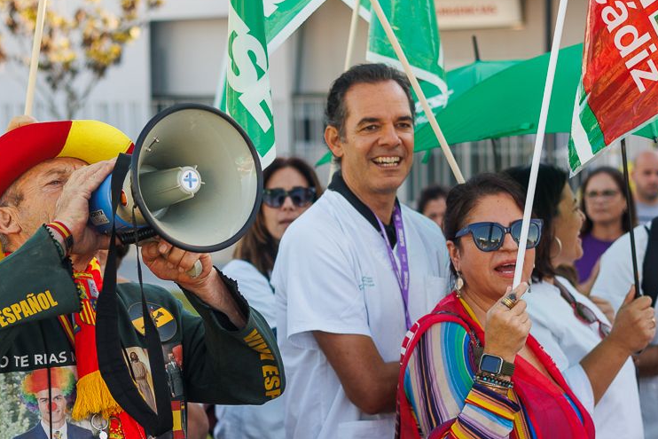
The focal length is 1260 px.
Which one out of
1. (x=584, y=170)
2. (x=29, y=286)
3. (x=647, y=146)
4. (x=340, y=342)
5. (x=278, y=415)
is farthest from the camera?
(x=647, y=146)

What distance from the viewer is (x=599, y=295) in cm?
461

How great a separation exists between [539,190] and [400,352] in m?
0.73

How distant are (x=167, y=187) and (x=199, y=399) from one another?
635 millimetres

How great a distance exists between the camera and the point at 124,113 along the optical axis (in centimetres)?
2163

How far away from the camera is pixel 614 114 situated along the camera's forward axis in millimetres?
3542

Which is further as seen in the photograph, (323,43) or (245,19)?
(323,43)

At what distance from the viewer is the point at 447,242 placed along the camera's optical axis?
3551 millimetres

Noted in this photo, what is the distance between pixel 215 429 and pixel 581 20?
14.3m

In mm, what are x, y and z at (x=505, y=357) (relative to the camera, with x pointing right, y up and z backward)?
(426, -336, -3107)

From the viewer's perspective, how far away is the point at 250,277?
4.79 m

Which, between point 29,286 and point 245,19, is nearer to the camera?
point 29,286

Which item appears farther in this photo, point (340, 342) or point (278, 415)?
point (278, 415)

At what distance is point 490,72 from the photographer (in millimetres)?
5271

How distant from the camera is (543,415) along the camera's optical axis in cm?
323

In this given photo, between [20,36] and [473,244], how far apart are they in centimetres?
1964

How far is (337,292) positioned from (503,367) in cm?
58

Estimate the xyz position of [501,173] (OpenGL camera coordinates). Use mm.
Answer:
(502, 135, -3764)

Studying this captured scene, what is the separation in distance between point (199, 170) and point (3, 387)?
601 millimetres

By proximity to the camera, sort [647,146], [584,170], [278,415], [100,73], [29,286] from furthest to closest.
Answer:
[100,73]
[647,146]
[584,170]
[278,415]
[29,286]

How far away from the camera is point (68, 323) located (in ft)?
8.63

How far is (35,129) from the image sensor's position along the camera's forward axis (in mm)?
2645

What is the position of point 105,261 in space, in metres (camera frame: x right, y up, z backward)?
(-0.47, -0.09, -2.60)
